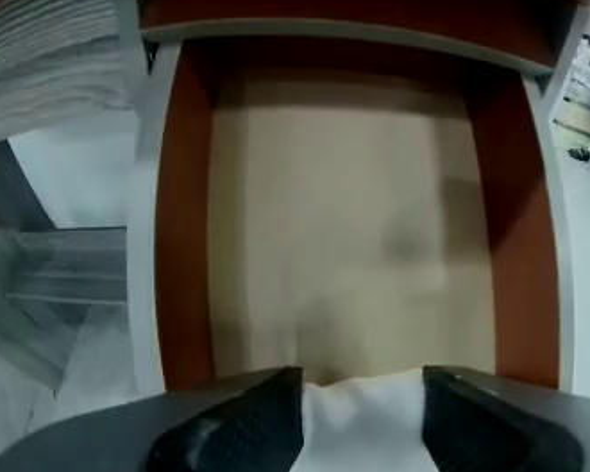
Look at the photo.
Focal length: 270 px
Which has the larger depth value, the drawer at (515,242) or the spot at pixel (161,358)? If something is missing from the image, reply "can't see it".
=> drawer at (515,242)
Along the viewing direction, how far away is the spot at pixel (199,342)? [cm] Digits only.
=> 12.3
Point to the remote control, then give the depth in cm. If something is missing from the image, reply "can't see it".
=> can't see it
